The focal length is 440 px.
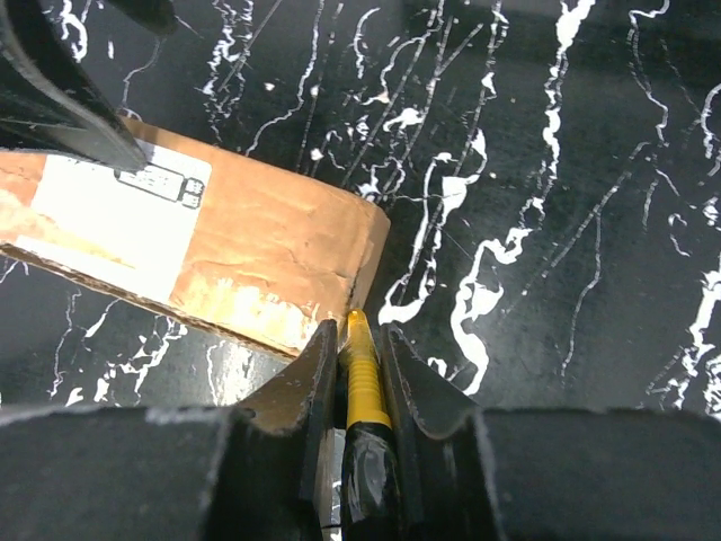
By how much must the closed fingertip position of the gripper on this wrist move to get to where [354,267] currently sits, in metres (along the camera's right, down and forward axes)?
(-0.003, -0.022, 0.029)

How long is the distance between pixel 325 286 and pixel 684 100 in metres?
0.215

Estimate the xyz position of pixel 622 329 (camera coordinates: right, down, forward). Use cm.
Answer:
(13.9, 2.9, 23.6)

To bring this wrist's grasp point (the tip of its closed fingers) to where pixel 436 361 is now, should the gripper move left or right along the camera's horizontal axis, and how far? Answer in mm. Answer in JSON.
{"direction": "right", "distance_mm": 42}

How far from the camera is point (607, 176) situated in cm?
23.5

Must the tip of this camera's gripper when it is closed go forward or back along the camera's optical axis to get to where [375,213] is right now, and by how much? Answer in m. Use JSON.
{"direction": "forward", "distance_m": 0.032}

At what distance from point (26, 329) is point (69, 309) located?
0.107ft

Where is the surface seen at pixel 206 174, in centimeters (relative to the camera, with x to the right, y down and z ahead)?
(-6.7, -4.3, 18.5)

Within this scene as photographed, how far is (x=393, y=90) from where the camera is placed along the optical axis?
0.247 metres

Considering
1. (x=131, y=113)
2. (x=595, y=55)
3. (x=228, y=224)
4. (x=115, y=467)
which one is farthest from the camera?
(x=131, y=113)

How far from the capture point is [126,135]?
167 millimetres

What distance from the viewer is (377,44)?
0.247 metres

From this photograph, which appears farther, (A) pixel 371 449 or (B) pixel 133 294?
(B) pixel 133 294

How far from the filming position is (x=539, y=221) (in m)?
0.239

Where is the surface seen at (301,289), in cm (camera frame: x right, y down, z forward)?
(-2.6, 0.6, 18.1)

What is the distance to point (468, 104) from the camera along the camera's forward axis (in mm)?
242

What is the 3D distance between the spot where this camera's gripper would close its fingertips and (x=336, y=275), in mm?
37

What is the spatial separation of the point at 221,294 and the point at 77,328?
14.8 cm

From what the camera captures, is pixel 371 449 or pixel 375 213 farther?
pixel 375 213

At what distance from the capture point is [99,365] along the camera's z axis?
0.270m

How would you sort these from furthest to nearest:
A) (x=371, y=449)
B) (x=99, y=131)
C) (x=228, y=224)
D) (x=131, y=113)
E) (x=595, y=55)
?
1. (x=131, y=113)
2. (x=595, y=55)
3. (x=228, y=224)
4. (x=99, y=131)
5. (x=371, y=449)

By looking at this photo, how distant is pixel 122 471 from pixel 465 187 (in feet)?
0.764

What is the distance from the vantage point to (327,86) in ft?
0.822

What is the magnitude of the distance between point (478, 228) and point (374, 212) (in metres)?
0.087

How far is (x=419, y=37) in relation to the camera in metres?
0.244

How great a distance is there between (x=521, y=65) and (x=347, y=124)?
0.100m
